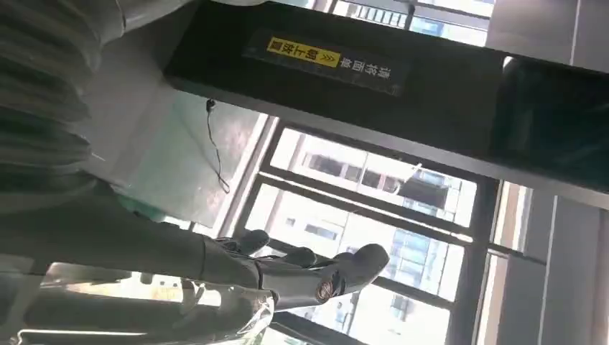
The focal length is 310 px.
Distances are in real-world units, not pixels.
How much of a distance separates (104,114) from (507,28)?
4111 millimetres

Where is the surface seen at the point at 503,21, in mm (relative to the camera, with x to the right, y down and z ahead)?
(2162, -1676, 3357)

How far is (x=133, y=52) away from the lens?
0.346 metres

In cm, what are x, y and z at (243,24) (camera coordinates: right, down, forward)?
(-8.2, -20.0, 41.1)

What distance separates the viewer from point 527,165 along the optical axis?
1.070ft

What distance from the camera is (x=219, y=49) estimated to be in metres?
0.404

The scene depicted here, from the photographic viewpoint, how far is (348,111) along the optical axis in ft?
1.189

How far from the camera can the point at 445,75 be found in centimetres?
36.4

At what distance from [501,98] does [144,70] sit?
41.8cm

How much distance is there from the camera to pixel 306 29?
400mm

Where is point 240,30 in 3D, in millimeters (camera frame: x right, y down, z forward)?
(-86, -190, 409)

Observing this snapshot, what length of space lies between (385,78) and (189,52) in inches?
10.02

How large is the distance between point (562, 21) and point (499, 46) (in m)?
0.717

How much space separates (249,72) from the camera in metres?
0.390

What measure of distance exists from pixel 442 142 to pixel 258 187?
9.928ft

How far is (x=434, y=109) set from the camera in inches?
13.90

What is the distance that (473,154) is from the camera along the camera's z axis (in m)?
0.335

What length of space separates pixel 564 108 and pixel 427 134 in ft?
0.500
